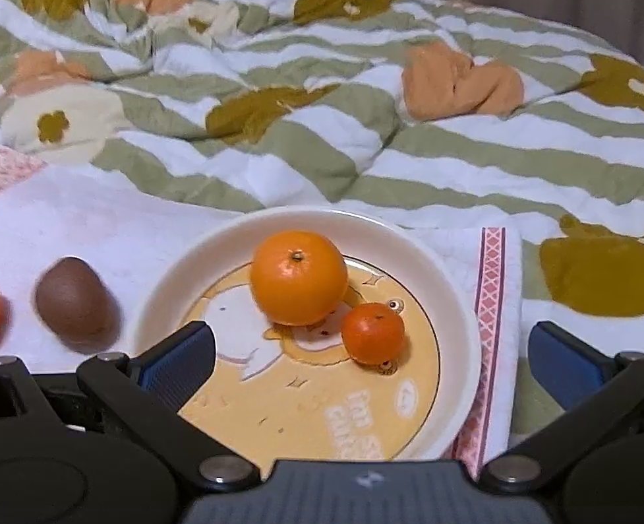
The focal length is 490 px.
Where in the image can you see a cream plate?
(455,306)

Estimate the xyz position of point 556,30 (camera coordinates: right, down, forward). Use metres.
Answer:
(0.555, -0.545, 0.980)

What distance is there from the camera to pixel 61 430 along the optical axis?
0.064 meters

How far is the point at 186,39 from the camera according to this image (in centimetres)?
88.8

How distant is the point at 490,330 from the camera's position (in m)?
0.299

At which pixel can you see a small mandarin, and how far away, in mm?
(372, 334), 273 mm

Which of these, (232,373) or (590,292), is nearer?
(232,373)

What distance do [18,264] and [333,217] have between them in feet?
0.883

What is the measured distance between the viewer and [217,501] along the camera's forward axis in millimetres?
55

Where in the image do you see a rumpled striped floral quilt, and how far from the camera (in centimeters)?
(362, 121), 71.1 centimeters

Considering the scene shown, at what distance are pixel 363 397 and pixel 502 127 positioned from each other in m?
0.610

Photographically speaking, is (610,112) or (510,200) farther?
(610,112)

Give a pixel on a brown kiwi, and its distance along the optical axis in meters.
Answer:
(76, 303), 0.293 meters

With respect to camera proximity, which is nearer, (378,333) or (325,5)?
(378,333)

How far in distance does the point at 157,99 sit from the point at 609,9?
1.174 meters

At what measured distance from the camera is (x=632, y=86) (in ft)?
2.595

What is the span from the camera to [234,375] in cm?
29.0

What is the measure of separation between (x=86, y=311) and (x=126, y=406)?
0.248 metres

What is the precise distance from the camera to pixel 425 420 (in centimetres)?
26.2

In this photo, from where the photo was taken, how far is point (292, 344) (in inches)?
11.89

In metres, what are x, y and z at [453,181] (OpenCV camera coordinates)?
(0.186, -0.113, 0.675)
